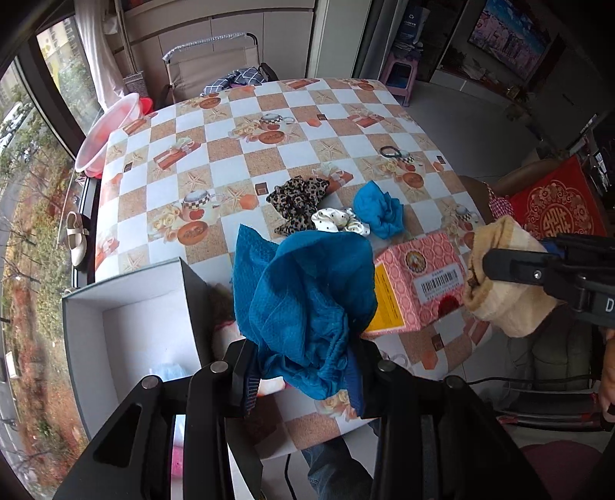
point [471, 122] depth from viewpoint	153.6 centimeters
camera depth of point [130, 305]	28.9 centimeters
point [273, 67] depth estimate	111.2 centimeters
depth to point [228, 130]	42.2 centimeters
